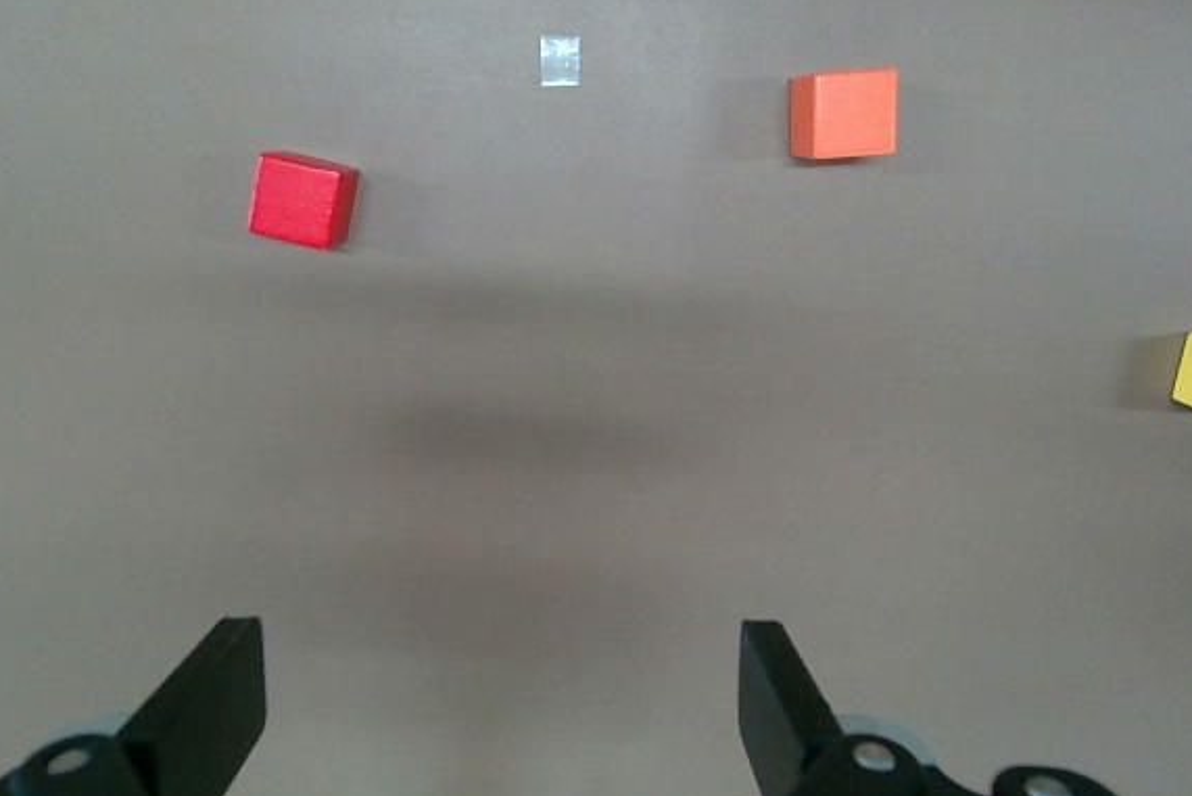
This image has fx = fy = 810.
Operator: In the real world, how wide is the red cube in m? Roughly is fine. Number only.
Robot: 0.06
